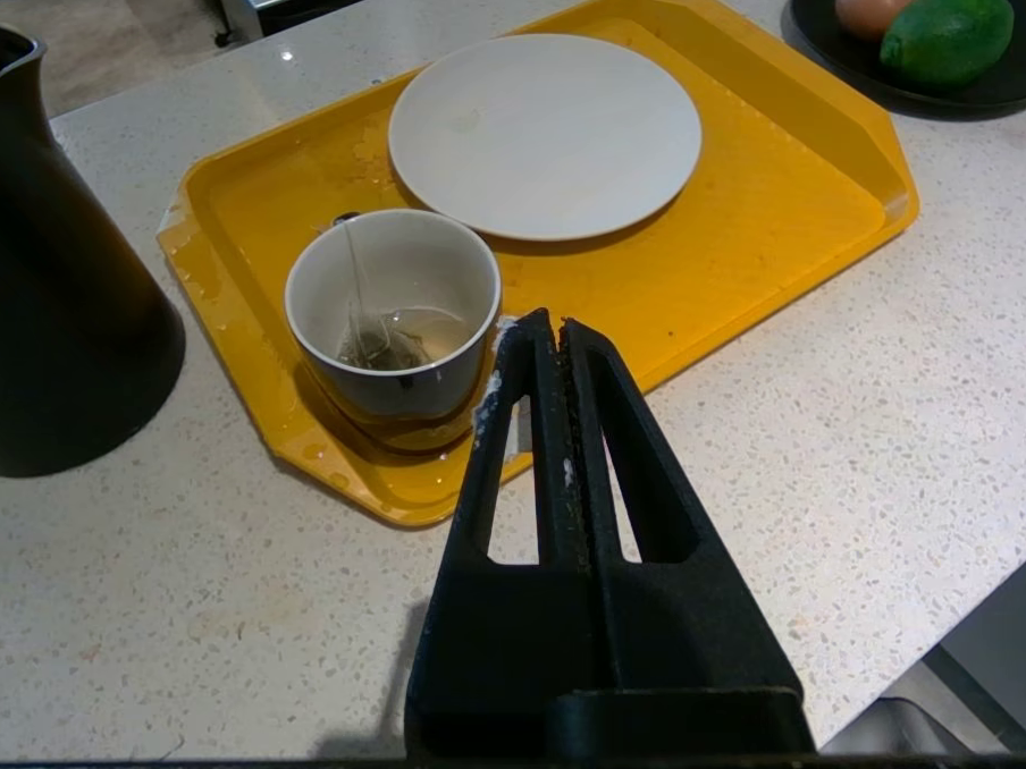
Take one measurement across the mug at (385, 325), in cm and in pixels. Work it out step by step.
Actual size ≈ 10.0 cm
Edge pixels: (362, 428), (413, 209)
Apparent size = √((413 - 362)² + (428 - 209)²) = 225 px
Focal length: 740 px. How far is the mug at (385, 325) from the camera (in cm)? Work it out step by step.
Depth = focal length · actual size / apparent size = 740 · 10.0 / 225 = 32.9 cm
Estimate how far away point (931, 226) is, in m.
0.456
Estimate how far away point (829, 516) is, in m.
0.352
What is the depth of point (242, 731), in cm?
30.3
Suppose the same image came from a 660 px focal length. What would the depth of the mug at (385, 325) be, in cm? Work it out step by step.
Depth = focal length · actual size / apparent size = 660 · 10.0 / 225 = 29.3 cm
